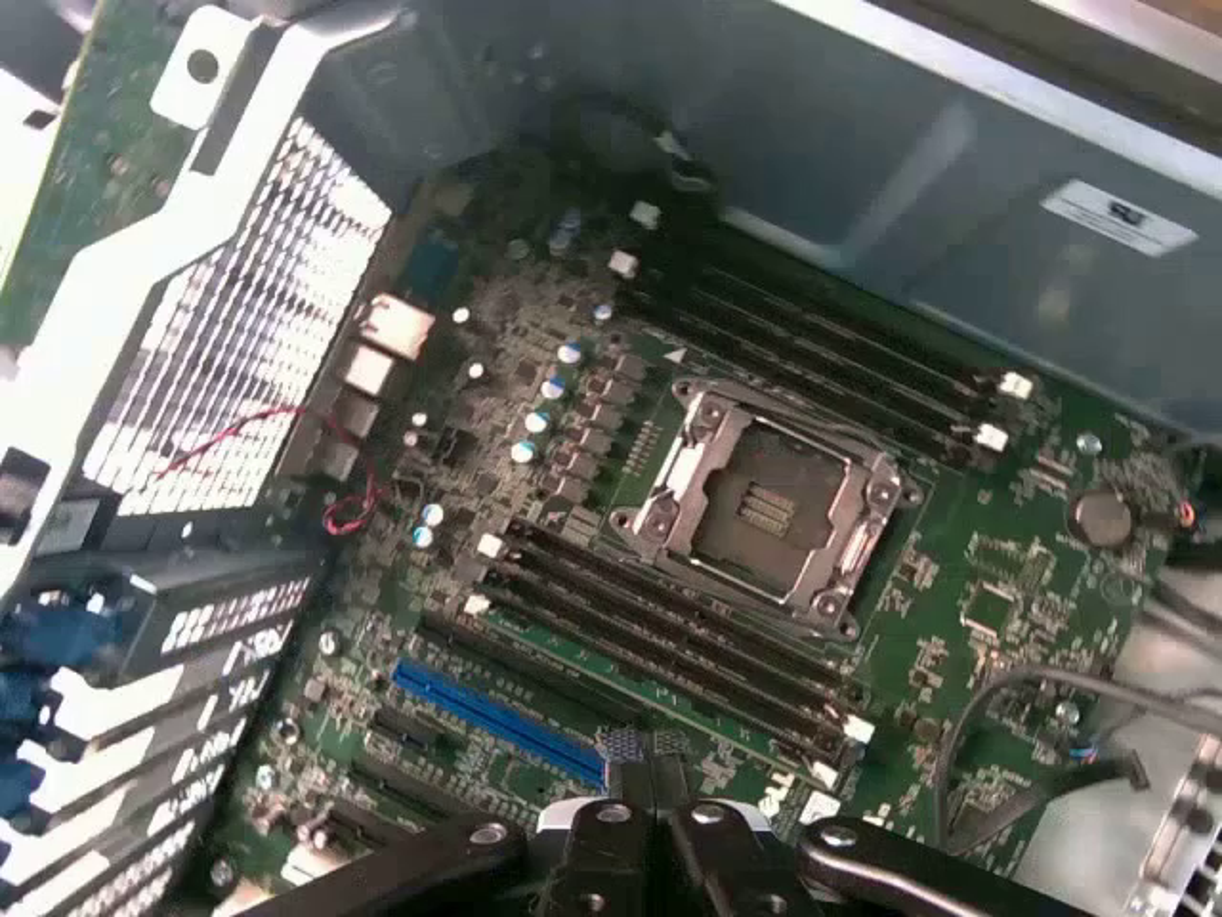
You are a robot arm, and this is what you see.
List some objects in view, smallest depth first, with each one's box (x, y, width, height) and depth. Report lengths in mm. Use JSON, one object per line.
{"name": "black cable", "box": [1167, 539, 55, 32], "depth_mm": 277}
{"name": "black cable", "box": [945, 753, 204, 103], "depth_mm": 279}
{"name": "green circuit board", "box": [210, 151, 976, 737], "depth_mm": 282}
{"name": "green computer motherboard", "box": [208, 149, 978, 741], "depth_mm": 292}
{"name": "red wire", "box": [153, 407, 229, 130], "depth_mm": 297}

